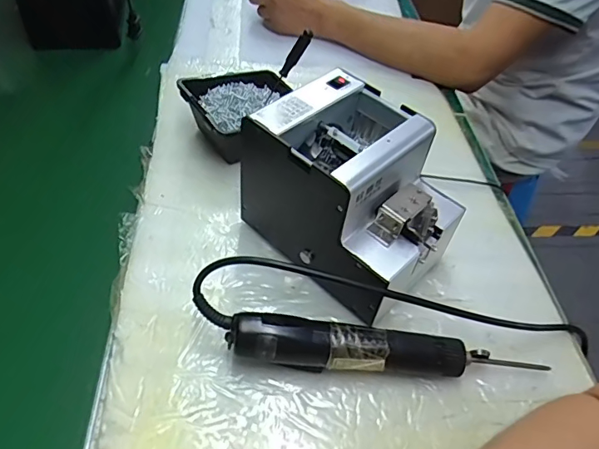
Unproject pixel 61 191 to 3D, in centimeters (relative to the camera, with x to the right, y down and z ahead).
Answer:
(-33.4, -4.6, 67.8)

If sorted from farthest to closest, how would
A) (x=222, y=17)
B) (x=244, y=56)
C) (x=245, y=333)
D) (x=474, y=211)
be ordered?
(x=222, y=17), (x=244, y=56), (x=474, y=211), (x=245, y=333)

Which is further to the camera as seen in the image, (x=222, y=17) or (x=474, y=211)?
(x=222, y=17)

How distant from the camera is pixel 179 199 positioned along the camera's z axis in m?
0.541

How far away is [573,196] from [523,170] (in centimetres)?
86.1

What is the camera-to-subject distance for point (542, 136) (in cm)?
91.2

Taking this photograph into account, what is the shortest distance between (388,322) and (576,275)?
1305 millimetres

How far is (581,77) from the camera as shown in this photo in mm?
828

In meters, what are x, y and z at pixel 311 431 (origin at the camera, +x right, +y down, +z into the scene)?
(0.010, 0.165, 0.383)

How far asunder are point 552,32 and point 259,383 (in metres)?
0.685

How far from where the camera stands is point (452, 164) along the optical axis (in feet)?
2.025

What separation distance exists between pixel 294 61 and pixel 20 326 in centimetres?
52.9

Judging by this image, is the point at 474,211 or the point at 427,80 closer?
the point at 474,211

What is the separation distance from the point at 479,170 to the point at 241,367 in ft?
1.285

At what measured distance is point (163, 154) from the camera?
0.581 metres

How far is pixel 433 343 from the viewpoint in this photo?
0.412 meters

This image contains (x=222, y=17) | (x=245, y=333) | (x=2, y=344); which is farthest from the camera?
(x=222, y=17)

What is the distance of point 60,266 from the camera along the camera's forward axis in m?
0.680

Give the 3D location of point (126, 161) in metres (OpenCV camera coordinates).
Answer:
(-0.233, -0.084, 0.645)

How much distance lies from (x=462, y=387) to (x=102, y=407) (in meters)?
0.302

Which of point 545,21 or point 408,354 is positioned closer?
point 408,354

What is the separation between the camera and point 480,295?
0.484 metres

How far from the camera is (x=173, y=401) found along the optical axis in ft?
1.276
